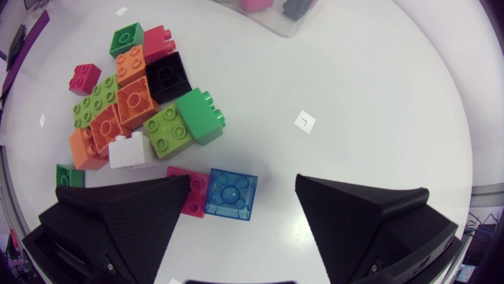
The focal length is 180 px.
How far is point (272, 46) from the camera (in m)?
0.16
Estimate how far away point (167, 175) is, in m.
0.12
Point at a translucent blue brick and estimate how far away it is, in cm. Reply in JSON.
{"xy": [231, 185], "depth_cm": 10.6}
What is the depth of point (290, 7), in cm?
12.2
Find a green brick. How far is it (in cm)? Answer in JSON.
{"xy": [168, 134], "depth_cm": 12.0}
